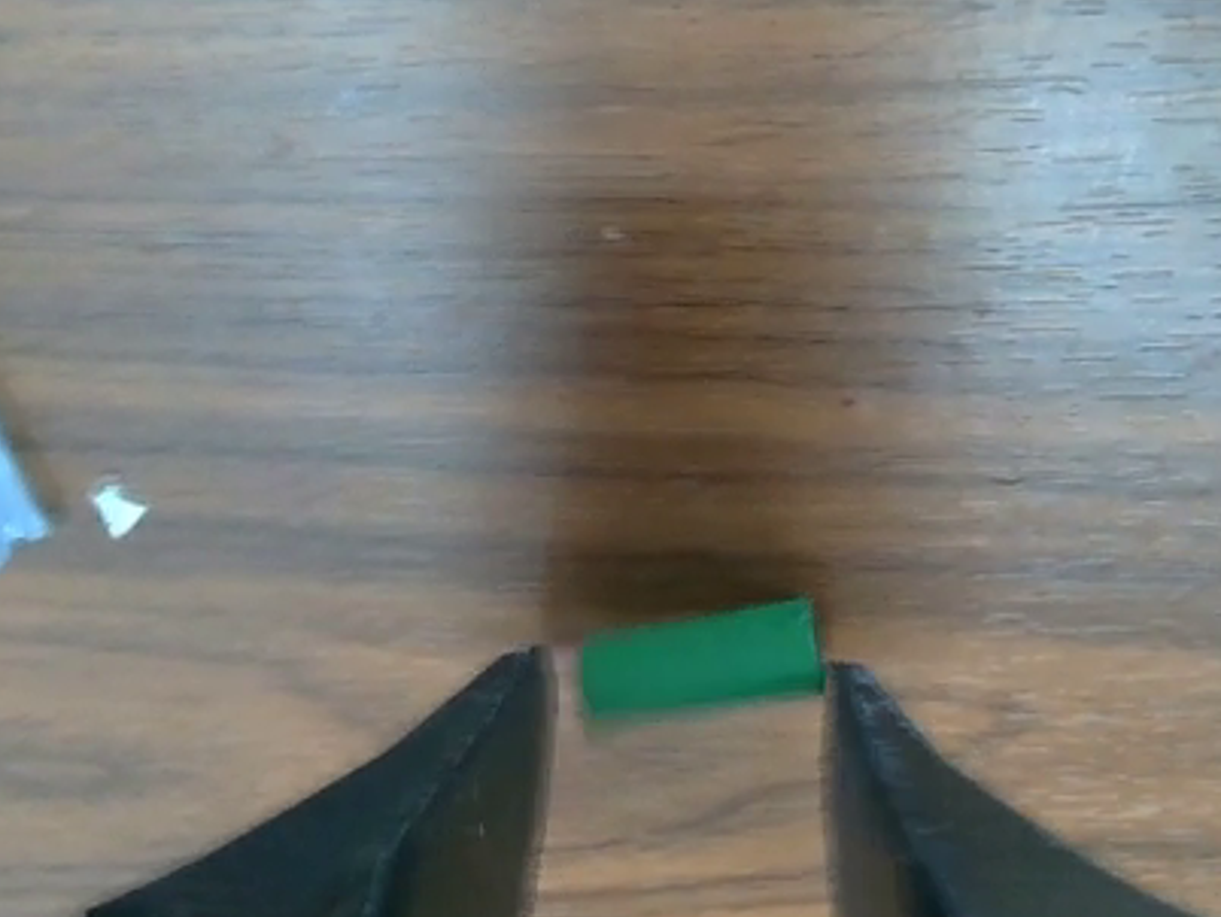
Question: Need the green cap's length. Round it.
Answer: roughly 3 cm

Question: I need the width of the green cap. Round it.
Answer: roughly 1 cm

